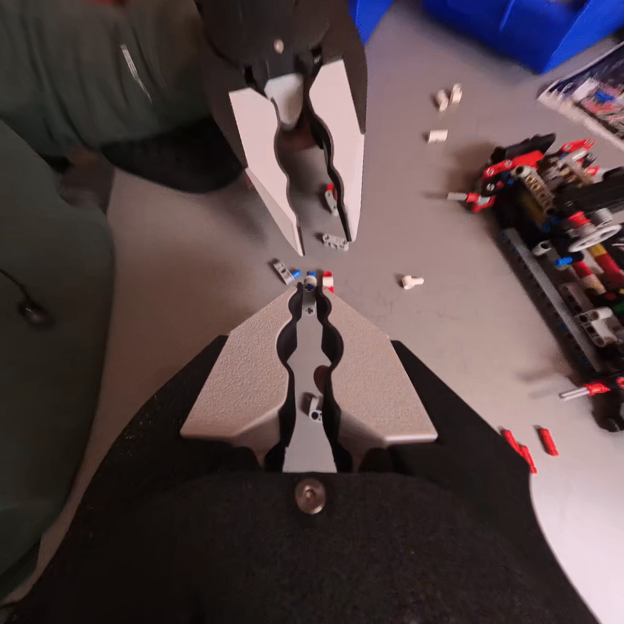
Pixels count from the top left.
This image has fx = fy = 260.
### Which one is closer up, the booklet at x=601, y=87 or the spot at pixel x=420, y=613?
The spot at pixel x=420, y=613 is closer to the camera.

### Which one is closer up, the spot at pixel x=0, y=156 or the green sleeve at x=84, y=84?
The spot at pixel x=0, y=156 is closer to the camera.

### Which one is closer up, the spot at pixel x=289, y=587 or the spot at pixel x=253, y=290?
The spot at pixel x=289, y=587 is closer to the camera.

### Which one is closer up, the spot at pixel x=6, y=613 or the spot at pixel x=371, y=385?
The spot at pixel x=371, y=385 is closer to the camera.

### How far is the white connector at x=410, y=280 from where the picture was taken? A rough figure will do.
206 millimeters, roughly.

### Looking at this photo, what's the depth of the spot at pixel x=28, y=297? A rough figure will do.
Its depth is about 186 millimeters.

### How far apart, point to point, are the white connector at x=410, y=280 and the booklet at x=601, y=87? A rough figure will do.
Just about 291 millimeters.

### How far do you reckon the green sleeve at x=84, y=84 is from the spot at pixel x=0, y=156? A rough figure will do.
~108 millimeters

